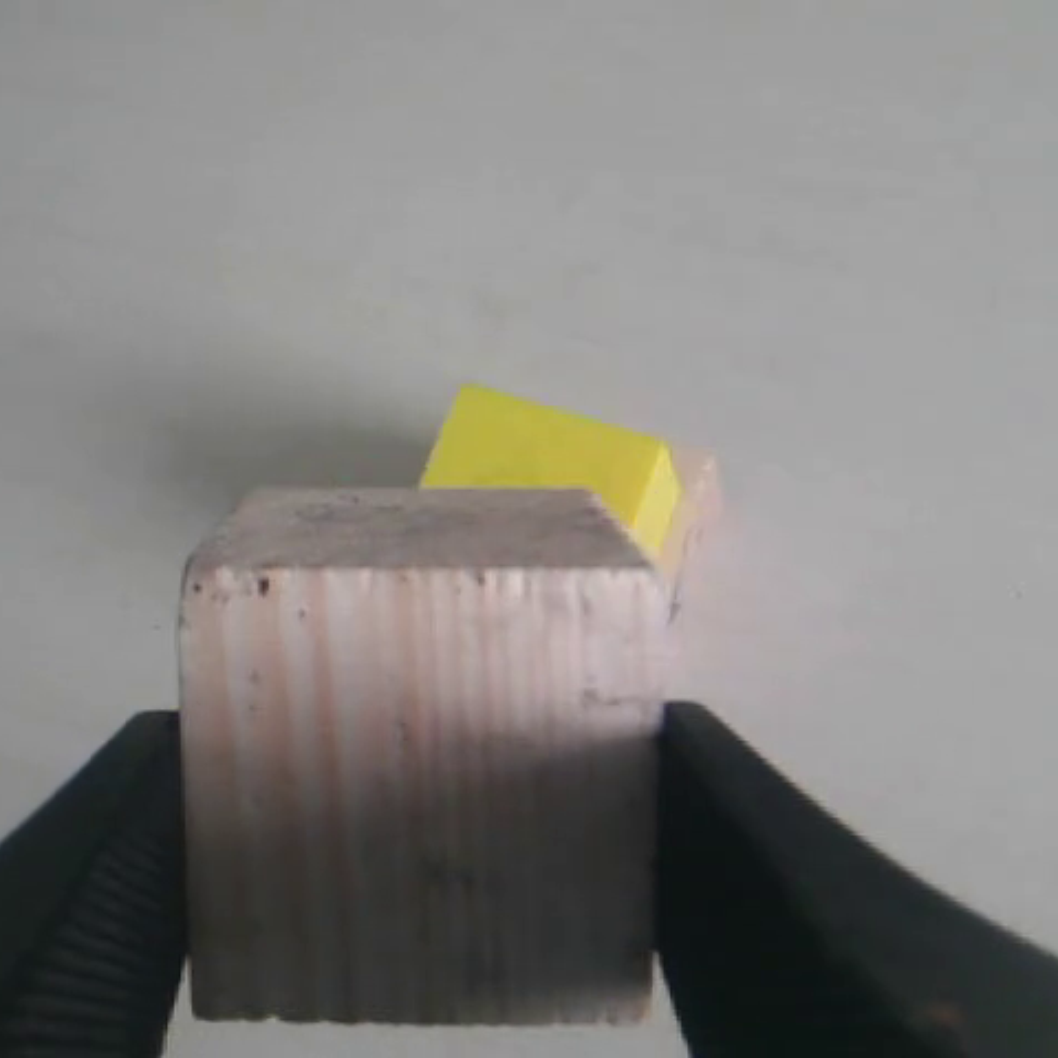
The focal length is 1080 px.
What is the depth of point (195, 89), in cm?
54.2
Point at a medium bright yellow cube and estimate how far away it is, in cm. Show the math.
Pixel: (499, 441)
Edge pixels: (442, 433), (675, 502)
Size in the image = sqrt((675 - 442)^2 + (502 - 433)^2) = 243 px
True size ≈ 7.0 cm
Distance = focal length * true size / size in the image = 1080 * 7.0 / 243 = 31.1 cm
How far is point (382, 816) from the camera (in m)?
0.092
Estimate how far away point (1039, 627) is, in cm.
36.8
